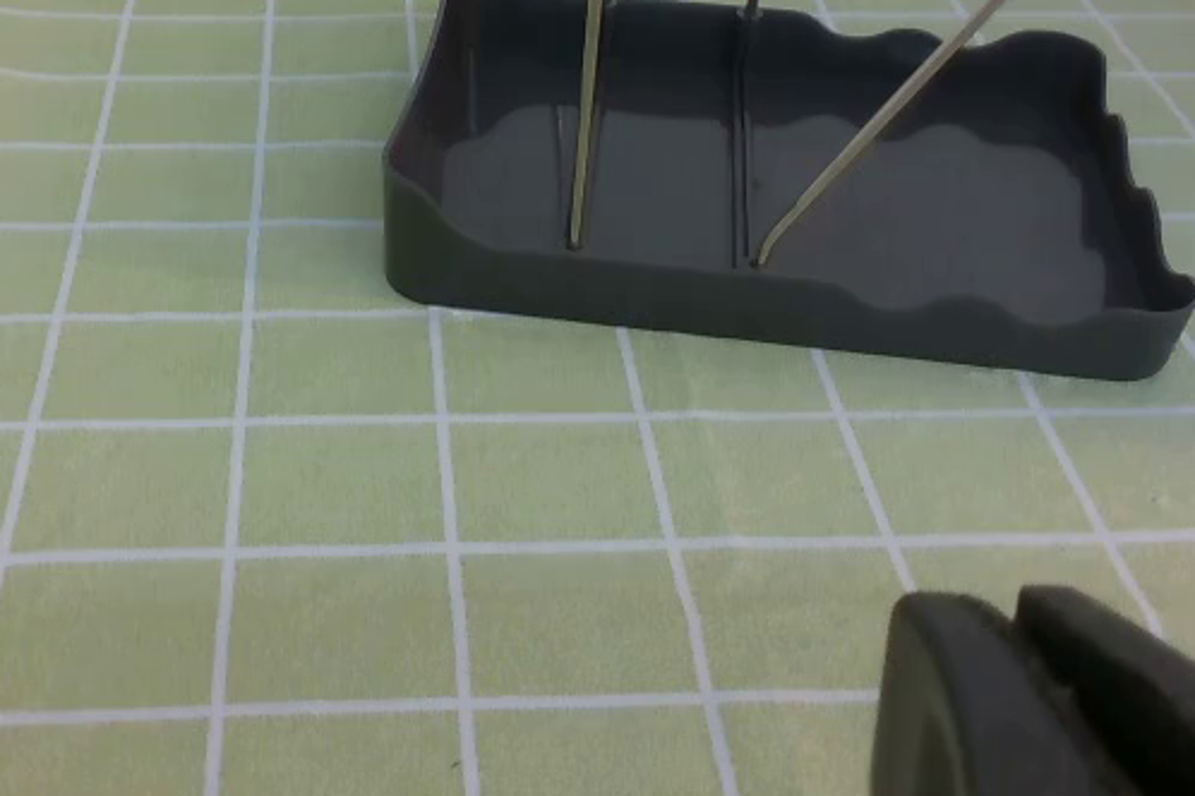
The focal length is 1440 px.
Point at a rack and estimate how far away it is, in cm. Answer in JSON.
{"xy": [802, 255], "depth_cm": 41.3}
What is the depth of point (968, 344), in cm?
38.0
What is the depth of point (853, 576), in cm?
32.3
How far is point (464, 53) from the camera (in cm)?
48.2
